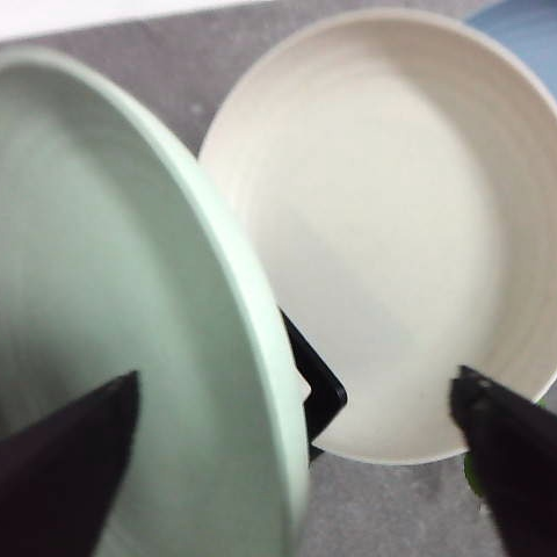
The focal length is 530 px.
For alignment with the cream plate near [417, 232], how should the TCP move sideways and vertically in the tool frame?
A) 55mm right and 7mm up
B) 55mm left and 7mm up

A

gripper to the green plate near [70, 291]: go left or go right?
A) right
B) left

B

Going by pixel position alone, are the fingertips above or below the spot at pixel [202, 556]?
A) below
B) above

B

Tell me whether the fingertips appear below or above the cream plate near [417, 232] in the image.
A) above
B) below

B

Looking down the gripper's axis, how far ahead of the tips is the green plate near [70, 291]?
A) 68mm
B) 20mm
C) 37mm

A

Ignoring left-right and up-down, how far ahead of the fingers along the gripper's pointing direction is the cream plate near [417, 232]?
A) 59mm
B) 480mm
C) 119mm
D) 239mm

C

